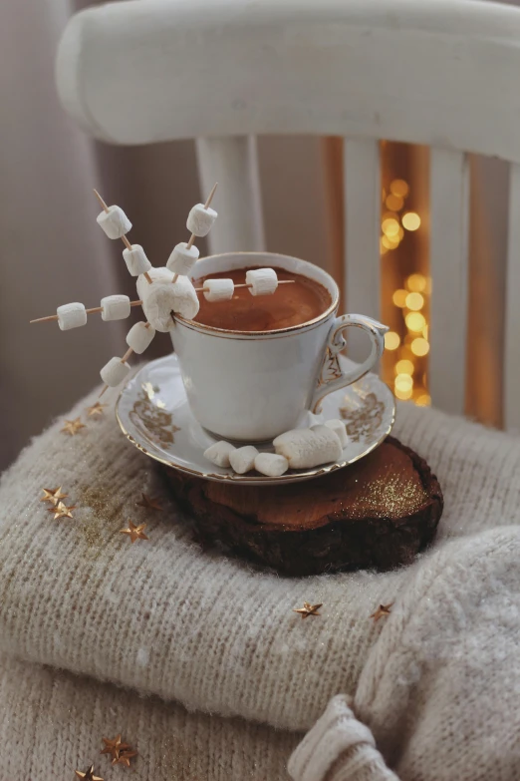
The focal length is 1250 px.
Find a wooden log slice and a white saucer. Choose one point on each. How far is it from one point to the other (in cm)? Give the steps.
Wooden log slice: at (323, 515), depth ≈ 63.8 cm
White saucer: at (187, 440), depth ≈ 69.2 cm
Difference in the image plane ≈ 8.1 cm
Depth difference = 69.2 - 63.8 = 5.4 cm
Distance = √(difference in the image plane² + depth difference²) = √(8.1² + 5.4²) = 9.7 cm
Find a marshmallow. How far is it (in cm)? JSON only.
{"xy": [309, 447], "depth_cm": 65.3}
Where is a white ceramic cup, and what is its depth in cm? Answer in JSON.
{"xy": [265, 360], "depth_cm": 64.1}
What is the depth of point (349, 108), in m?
0.757
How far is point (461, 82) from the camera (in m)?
0.711
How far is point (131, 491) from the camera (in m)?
0.680
